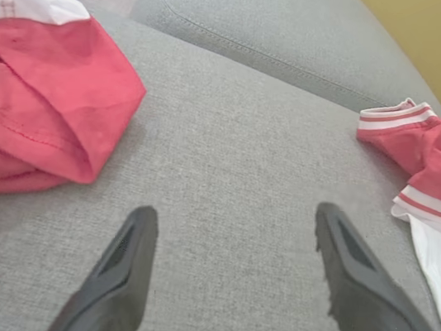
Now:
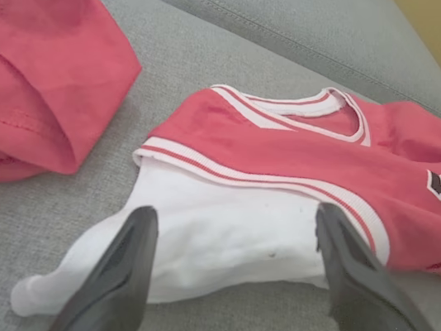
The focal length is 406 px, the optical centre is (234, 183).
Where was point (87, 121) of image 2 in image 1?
[101, 138]
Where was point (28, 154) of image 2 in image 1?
[53, 166]
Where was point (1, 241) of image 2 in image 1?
[32, 241]
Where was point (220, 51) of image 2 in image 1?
[214, 74]
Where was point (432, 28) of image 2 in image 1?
[416, 45]
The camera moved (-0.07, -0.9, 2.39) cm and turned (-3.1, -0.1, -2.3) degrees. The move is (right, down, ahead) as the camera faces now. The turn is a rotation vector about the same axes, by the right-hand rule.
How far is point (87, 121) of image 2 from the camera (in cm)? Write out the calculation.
In image 1: (101, 138)
Lens distortion: small
Without the rotation = (101, 138) rotated by (3.1, 0.1, 2.3) degrees = (103, 110)
Parallax in x = 103 - 87 = 16 px
Pixels from centre = 103 - 234 = -131 px
Depth = (focal length * move right - pixels from centre * move ahead) / parallax = (406 * (-0.07) - (-131) * 2.39) / 16 = (-28.42 - (-313.09)) / 16 = 284.67 / 16 = 17.8 cm
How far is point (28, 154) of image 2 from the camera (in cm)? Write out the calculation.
In image 1: (53, 166)
Lens distortion: small
Without the rotation = (53, 166) rotated by (3.1, 0.1, 2.3) degrees = (54, 137)
Parallax in x = 54 - 28 = 26 px
Pixels from centre = 54 - 234 = -180 px
Depth = (focal length * move right - pixels from centre * move ahead) / parallax = (406 * (-0.07) - (-180) * 2.39) / 26 = (-28.42 - (-430.2)) / 26 = 401.78 / 26 = 15.5 cm
